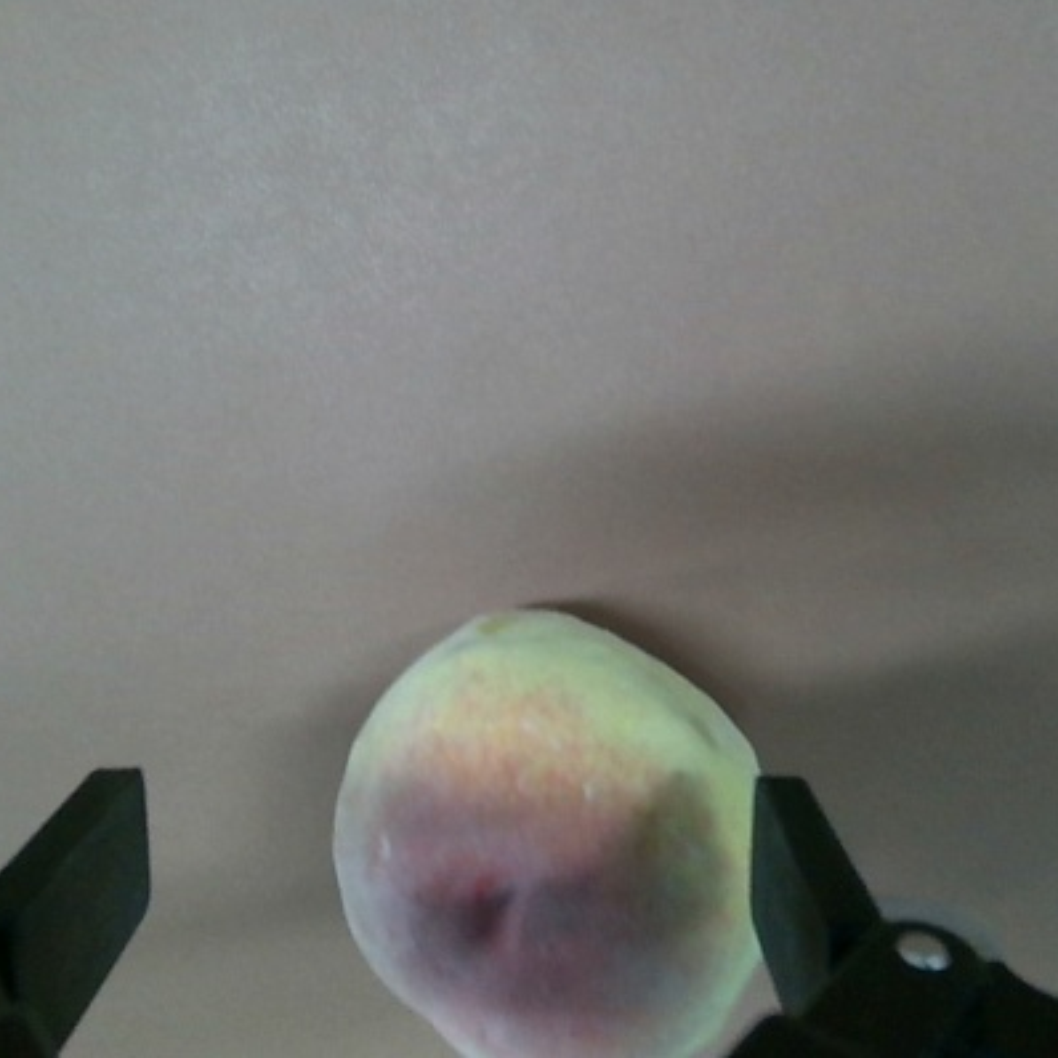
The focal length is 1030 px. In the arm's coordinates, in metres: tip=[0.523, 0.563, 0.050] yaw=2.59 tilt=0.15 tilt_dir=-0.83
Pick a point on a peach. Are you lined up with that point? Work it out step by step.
Peach: at (546, 833)
Going straight down, the gripper lands at: (457, 798)
Gap right in the image ≈ 0.015 m
Gap up in the image ≈ -0.003 m
Image right, in the arm's axes = (cos(yaw), sin(yaw)) = (cos(2.59), sin(2.59)) = (-0.852, 0.524)
Image up, in the arm's axes = (-sin(yaw), cos(yaw)) = (-0.524, -0.852)
Move = gap right × image right + gap up × image up = 0.015 × (-0.852, 0.524) + (-0.003) × (-0.524, -0.852) = (-0.011, 0.010) m
Goal = tip + move = (0.523, 0.563) + (-0.011, 0.010) = (0.512, 0.573) m
Distance to move = √((-0.011)² + 0.010²) = 0.015 m
Lined up (within 0.02 m)? 0.015 < 0.02, so yes
